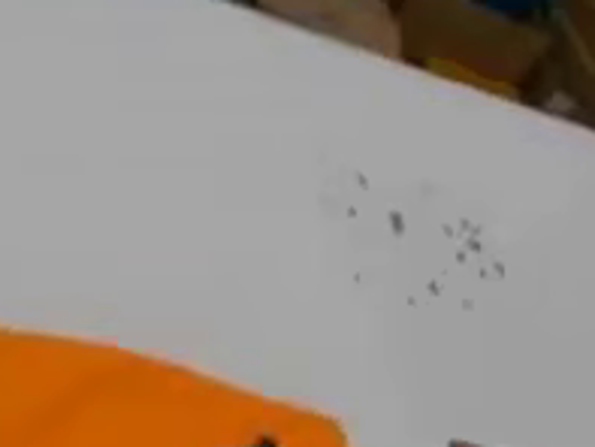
[request] From this vantage point, how far off is the surface at (237, 128) in mm?
[reply] 502 mm
[request] Check whether the distance from the camera to the surface at (587, 209) is below 1200 mm. Answer yes or no.
[reply] yes
[request] How far from the camera would you say the surface at (300, 333) is in mm?
[reply] 430 mm
[request] The surface at (427, 131) vs the surface at (37, 421): is the first one farther from the camera? Answer yes or no.
[reply] yes
[request] How far into the scene is the surface at (569, 146), counting from the camera in mm?
[reply] 701 mm
